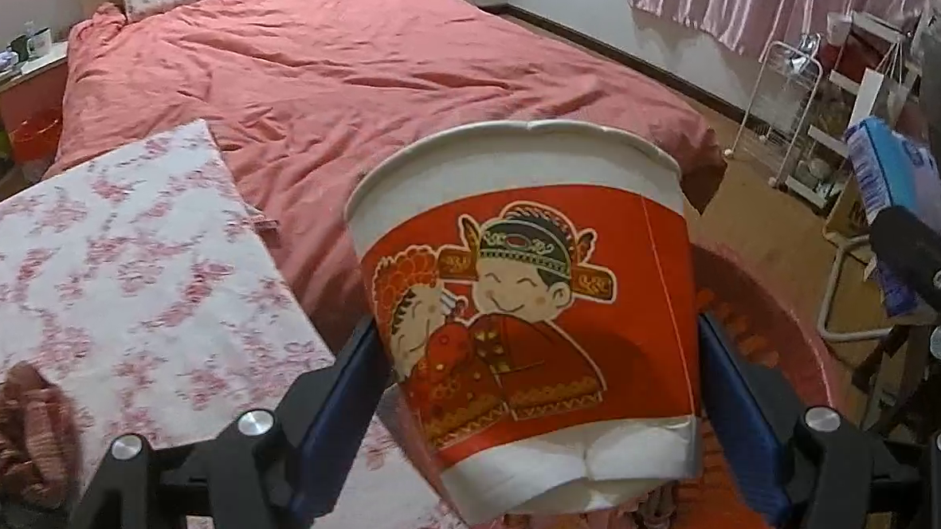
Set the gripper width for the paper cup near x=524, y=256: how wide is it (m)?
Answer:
0.067 m.
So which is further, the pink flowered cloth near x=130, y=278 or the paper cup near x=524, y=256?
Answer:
The pink flowered cloth.
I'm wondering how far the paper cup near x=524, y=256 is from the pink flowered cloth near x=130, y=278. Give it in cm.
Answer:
29.8 cm.
